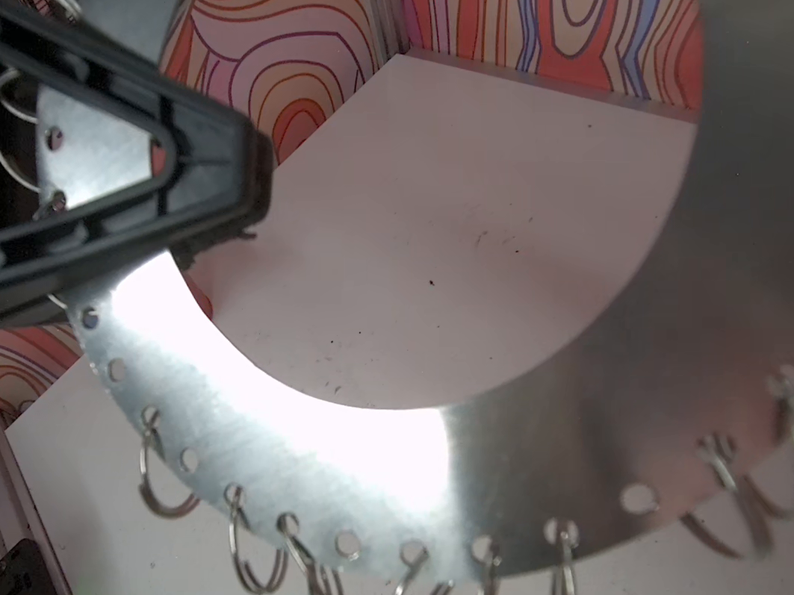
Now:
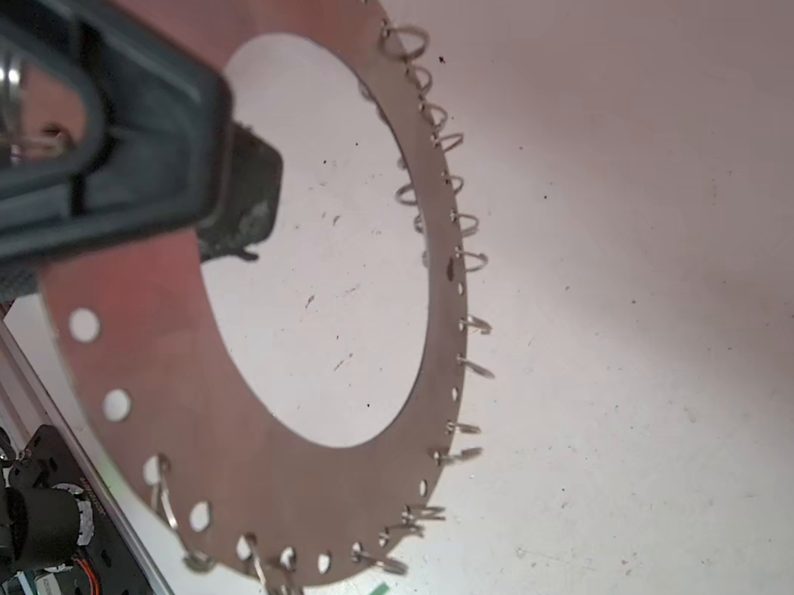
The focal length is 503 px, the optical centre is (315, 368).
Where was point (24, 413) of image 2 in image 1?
[5, 524]
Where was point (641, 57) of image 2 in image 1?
[581, 308]
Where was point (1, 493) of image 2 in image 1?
out of view
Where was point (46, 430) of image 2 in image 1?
[26, 544]
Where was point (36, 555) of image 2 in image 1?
out of view
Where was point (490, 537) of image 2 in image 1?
out of view
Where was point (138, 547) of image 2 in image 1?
out of view
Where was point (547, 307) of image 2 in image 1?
hidden
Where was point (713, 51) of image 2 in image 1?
hidden
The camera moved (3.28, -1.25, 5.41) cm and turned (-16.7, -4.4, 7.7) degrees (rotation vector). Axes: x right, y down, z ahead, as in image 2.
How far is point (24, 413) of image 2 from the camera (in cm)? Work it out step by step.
In image 1: (5, 524)
Lens distortion: small, but non-square pixels can throw off triangulation
Estimated depth ≈ 51.9 cm
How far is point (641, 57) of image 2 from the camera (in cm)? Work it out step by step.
In image 1: (581, 308)
Lens distortion: small, but non-square pixels can throw off triangulation
Estimated depth ≈ 31.9 cm
